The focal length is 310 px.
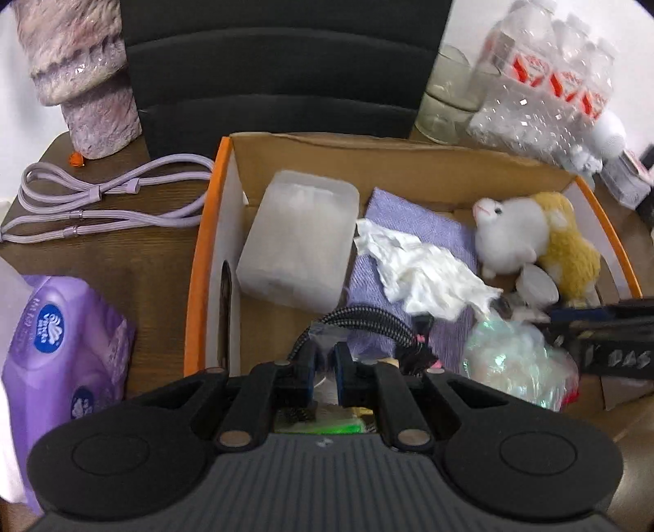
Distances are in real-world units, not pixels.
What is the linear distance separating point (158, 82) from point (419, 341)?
278 mm

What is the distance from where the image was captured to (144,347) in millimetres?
175

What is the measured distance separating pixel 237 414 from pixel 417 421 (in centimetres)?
4.4

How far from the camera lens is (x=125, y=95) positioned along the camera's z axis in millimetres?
228

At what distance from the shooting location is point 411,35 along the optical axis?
0.172m

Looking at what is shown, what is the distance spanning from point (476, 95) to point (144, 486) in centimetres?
37.7

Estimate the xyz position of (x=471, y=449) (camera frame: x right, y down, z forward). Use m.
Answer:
(0.031, 0.037, 0.051)

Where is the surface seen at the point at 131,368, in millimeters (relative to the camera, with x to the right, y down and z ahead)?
(-130, 62, 167)

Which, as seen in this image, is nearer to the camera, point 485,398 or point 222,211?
point 485,398

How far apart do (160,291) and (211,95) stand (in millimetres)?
164

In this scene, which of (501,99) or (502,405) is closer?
(502,405)

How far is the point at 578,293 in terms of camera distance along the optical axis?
0.627 ft

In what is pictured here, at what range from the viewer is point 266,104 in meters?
0.227

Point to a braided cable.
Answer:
(360, 323)

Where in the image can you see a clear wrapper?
(323, 332)

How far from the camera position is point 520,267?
210mm

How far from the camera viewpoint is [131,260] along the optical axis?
0.206 m

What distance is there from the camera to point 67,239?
208 mm

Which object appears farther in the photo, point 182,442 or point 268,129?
point 268,129
